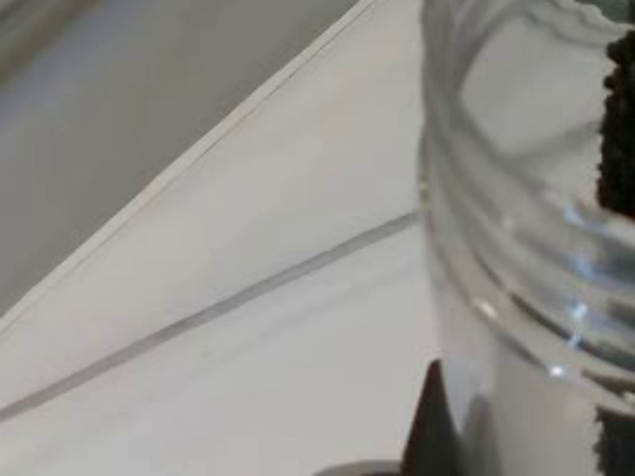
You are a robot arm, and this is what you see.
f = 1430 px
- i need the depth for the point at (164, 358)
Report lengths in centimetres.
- Looks like 86.1 centimetres.
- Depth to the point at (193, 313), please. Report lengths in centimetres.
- The depth is 87.3 centimetres.
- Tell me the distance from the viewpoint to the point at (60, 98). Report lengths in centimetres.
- Approximately 108.8 centimetres.
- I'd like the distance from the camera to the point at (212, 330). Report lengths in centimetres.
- 85.7 centimetres or so.
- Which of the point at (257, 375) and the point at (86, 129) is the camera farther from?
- Probably the point at (86, 129).
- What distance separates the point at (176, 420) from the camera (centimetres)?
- The point at (176, 420) sits about 82.6 centimetres away.
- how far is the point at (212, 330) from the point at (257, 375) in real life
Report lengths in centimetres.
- About 5.4 centimetres apart.
